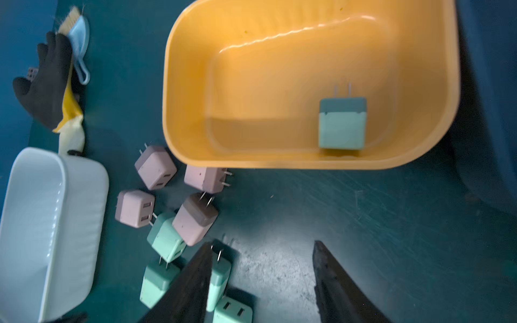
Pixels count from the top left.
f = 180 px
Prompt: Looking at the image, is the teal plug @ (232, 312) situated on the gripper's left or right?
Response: left

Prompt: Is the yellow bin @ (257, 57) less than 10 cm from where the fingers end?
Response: no

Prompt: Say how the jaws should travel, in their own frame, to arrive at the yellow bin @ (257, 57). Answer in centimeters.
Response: left 0.7, up 8.6 and forward 19.3

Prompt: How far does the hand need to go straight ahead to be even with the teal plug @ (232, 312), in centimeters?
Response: 4.5

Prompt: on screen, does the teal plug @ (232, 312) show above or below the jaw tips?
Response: below

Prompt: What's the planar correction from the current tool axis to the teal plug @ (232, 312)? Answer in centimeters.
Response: left 3.4 and down 15.1

